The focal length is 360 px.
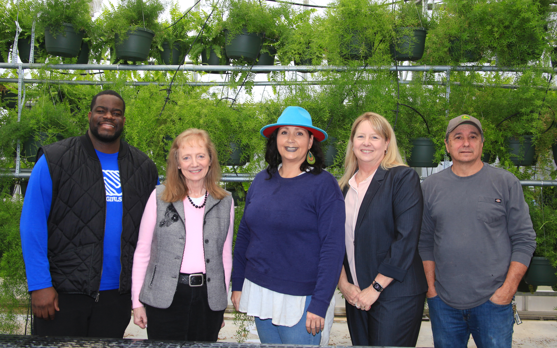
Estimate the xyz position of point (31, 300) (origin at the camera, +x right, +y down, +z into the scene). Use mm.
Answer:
(-1081, 554, 1588)

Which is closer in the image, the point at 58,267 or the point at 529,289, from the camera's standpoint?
the point at 58,267

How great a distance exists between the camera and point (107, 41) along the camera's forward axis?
9.43 feet

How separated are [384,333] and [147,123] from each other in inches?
75.4

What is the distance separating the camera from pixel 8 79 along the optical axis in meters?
2.88

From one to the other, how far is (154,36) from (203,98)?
0.75 meters

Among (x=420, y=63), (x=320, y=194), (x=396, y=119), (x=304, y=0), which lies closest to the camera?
(x=320, y=194)

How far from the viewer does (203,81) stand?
281cm

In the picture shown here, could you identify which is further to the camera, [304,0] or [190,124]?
[304,0]

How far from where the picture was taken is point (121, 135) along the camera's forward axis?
8.43ft

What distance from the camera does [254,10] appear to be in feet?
8.38

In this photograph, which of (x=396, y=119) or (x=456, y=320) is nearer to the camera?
(x=456, y=320)

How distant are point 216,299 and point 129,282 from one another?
441mm

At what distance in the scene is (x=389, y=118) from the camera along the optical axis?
7.81 feet

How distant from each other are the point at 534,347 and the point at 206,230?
9.81 feet

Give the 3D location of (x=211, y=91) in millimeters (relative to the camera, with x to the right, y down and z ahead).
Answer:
(-502, -614, 2709)

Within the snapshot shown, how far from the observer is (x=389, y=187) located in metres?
1.54

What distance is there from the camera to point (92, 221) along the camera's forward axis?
1.64 metres

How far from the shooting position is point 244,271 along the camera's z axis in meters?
1.70

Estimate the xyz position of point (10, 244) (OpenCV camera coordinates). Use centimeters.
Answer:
(-178, 47, 241)

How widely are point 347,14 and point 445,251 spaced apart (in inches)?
63.7

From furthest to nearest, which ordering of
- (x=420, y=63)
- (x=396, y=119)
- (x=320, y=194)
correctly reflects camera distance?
(x=420, y=63) → (x=396, y=119) → (x=320, y=194)

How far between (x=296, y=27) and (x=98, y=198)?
6.22 ft
